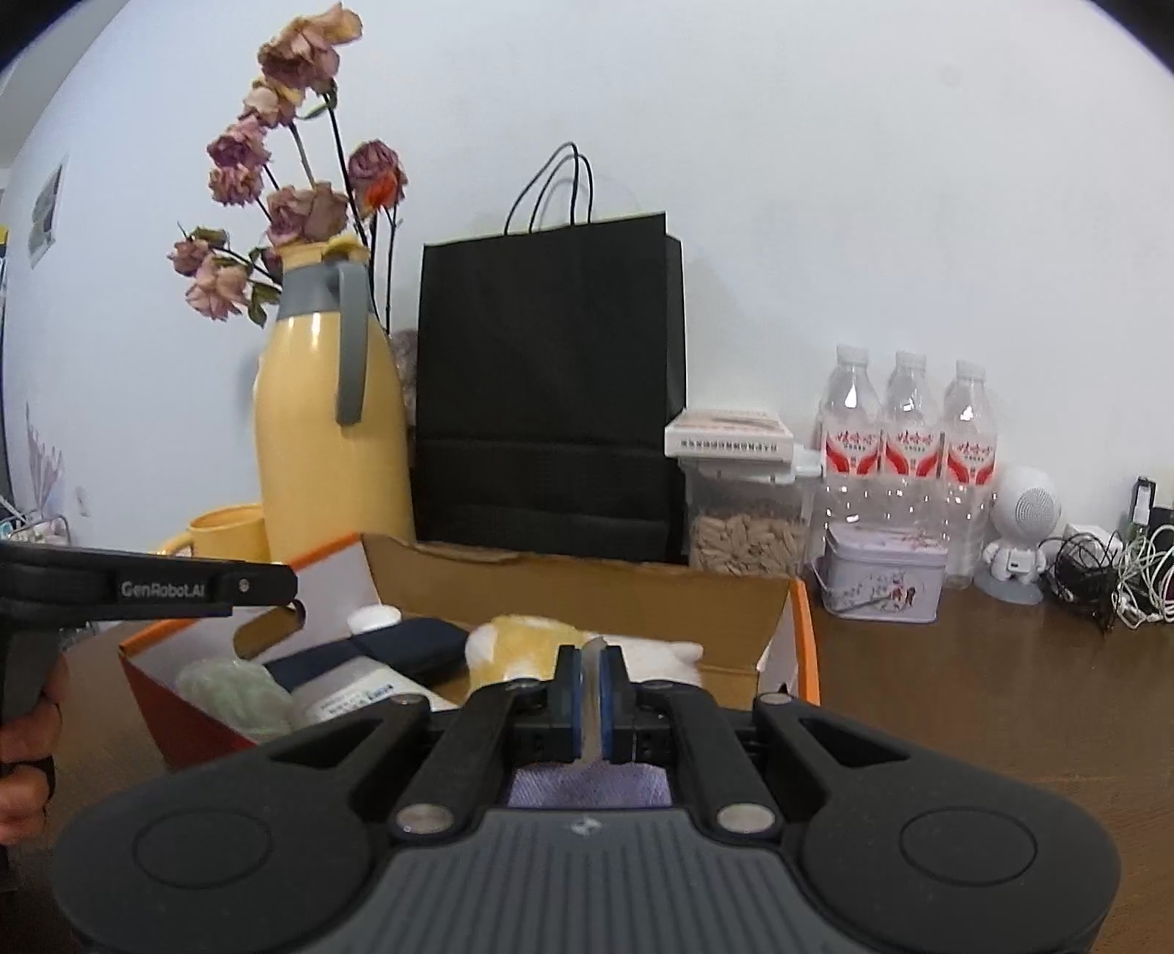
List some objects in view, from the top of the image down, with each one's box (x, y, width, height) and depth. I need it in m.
1. dried pink rose: [207, 114, 64, 56], 0.339 m
2. dried pink rose: [348, 139, 60, 79], 0.351 m
3. dried pink rose: [209, 164, 54, 41], 0.426 m
4. dried pink rose: [267, 182, 80, 65], 0.400 m
5. black paper bag: [415, 214, 270, 347], 0.470 m
6. yellow thermos jug: [255, 236, 160, 325], 0.385 m
7. dried pink rose: [168, 238, 42, 39], 0.477 m
8. dried pink rose: [186, 254, 62, 67], 0.424 m
9. clear plastic bottle: [819, 345, 64, 176], 0.457 m
10. clear plastic bottle: [879, 351, 66, 186], 0.450 m
11. clear plastic bottle: [941, 360, 56, 226], 0.419 m
12. clear plastic food container: [679, 448, 143, 128], 0.433 m
13. white astronaut figurine: [982, 467, 78, 118], 0.403 m
14. yellow mug: [155, 503, 115, 59], 0.424 m
15. white tin box: [820, 522, 127, 101], 0.402 m
16. orange cardboard box: [120, 536, 699, 232], 0.330 m
17. yellow white plush toy: [466, 616, 237, 75], 0.205 m

